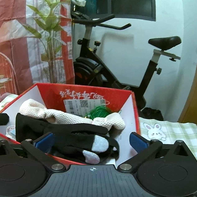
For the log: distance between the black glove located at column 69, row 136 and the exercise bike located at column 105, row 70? Close to 84 cm.
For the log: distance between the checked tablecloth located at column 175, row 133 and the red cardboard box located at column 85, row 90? Close to 35 cm.
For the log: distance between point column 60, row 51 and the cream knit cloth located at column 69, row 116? Close to 71 cm.
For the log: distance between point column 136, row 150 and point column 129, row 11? Close to 134 cm.
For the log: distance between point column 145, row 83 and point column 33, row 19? Close to 89 cm.
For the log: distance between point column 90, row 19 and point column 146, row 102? Close to 101 cm.
